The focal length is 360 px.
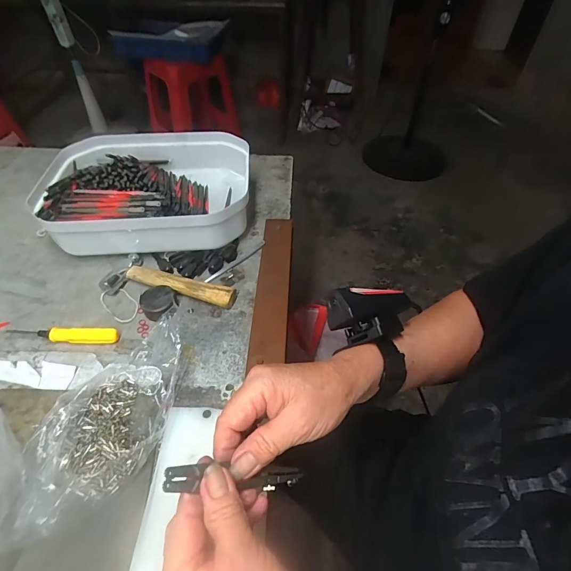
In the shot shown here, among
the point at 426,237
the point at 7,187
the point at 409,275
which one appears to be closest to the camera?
the point at 7,187

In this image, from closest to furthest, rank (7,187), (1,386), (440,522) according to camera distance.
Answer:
(440,522) → (1,386) → (7,187)

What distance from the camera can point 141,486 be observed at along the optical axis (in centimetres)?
29.0

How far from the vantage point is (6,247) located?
49.2 cm

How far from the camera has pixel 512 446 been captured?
19.6cm

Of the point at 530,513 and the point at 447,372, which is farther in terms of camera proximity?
the point at 447,372

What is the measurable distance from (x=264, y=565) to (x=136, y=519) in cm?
14.0

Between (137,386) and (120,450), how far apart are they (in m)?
0.061

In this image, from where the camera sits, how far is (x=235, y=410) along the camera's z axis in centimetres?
23.8

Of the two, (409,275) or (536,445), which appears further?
(409,275)

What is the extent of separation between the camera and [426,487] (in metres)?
0.246

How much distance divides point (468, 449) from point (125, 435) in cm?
27.1

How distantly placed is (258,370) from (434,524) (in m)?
0.145

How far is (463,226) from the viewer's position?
160.0 centimetres

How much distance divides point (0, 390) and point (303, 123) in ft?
7.683

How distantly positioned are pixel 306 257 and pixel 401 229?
468 millimetres

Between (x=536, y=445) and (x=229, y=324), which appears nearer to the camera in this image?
(x=536, y=445)

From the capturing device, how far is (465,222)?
5.370ft

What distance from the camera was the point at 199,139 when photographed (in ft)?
1.879

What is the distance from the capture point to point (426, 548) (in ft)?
0.739

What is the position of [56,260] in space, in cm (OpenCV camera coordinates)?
(-30.2, -3.3, 47.6)

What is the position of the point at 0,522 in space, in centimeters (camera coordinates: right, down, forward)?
(-21.0, 17.5, 26.7)

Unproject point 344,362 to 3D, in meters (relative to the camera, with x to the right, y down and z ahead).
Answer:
(0.045, 0.058, 0.275)
